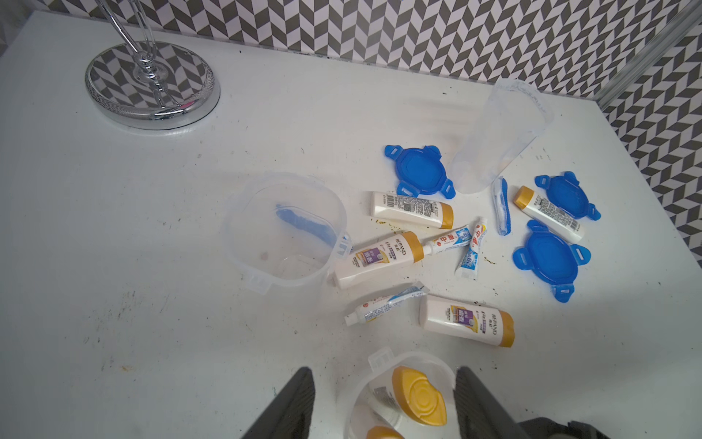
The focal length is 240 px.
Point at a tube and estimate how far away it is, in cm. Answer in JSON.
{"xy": [374, 308], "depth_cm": 29.0}
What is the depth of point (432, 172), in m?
0.404
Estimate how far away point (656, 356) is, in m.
0.364
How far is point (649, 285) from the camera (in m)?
0.422
